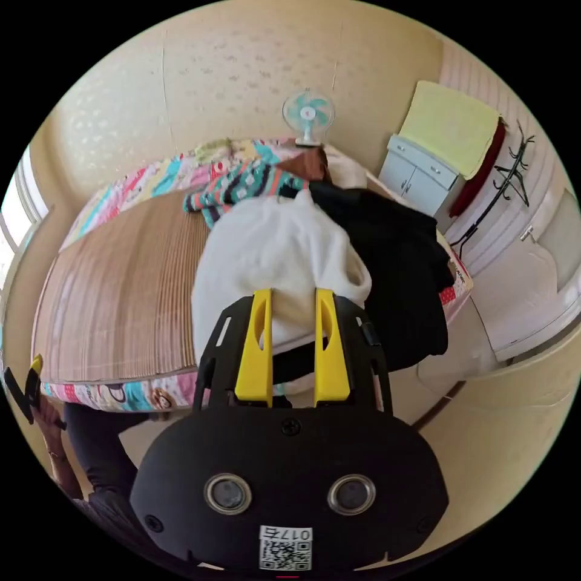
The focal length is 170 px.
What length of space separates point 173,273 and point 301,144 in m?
1.426

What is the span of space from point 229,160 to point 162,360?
50.87 inches

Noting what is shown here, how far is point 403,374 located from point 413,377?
0.353ft

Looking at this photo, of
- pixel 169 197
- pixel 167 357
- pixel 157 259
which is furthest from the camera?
pixel 169 197

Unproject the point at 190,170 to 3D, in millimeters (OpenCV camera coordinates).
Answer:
(-747, -933, 909)

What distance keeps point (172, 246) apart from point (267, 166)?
19.25 inches

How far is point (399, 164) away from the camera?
58.79 inches

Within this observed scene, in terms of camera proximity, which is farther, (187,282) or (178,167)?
(178,167)

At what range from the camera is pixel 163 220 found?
0.610m

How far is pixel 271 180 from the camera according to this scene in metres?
0.564

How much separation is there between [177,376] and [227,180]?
2.413 ft

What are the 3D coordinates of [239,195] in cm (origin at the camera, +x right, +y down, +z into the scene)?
(-19.8, -38.9, 56.8)

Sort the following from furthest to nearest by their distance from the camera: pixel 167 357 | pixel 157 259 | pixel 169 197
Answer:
pixel 169 197 → pixel 157 259 → pixel 167 357

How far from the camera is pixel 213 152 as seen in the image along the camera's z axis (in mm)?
948

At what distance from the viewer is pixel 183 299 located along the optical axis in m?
0.444

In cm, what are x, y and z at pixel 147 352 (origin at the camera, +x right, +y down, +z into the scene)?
(-40.6, 15.6, 35.9)

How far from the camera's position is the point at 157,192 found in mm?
739

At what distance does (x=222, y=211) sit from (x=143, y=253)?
0.369 meters

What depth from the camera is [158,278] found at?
47.4 cm

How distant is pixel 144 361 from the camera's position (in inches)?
13.64

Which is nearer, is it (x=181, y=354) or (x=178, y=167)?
(x=181, y=354)

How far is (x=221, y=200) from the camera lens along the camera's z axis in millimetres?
581

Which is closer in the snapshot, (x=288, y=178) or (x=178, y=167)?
(x=288, y=178)
